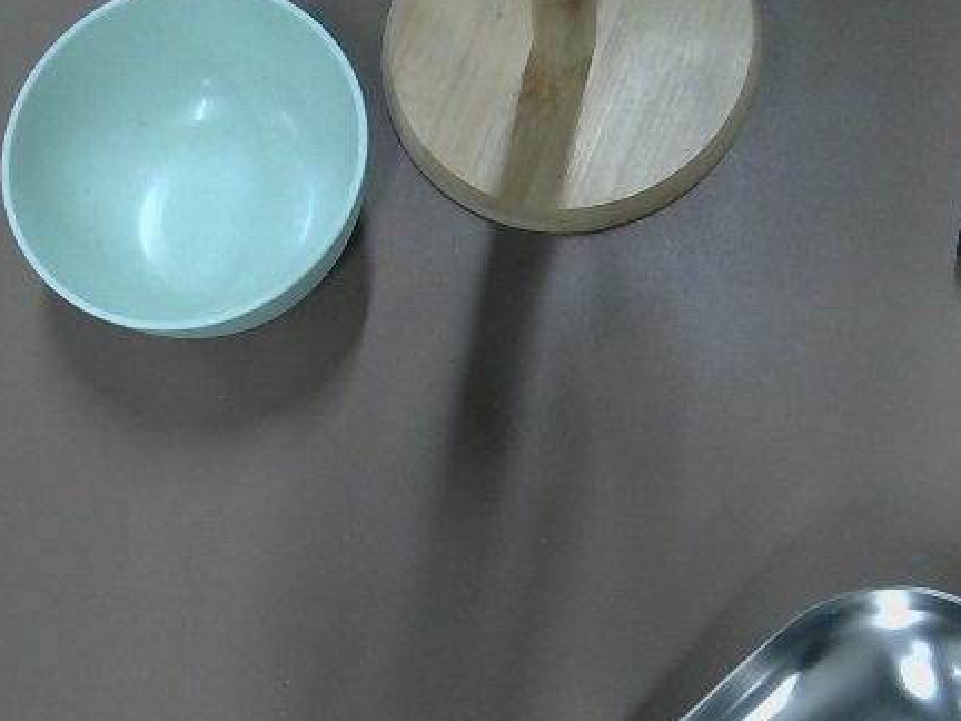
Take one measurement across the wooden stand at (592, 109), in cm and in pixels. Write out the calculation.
True size ≈ 13.9 cm
Opposite edges: (390, 109), (746, 109)
Size in the image = 746 - 390 = 356 px
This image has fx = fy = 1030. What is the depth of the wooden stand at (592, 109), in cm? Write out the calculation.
Distance from the camera = focal length * true size / size in the image = 1030 * 13.9 / 356 = 40.2 cm
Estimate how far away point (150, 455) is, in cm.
41.0
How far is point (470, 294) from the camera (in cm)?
40.6
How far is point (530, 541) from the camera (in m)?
0.39
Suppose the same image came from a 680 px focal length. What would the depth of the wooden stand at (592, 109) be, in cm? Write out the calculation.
Distance from the camera = focal length * true size / size in the image = 680 * 13.9 / 356 = 26.6 cm
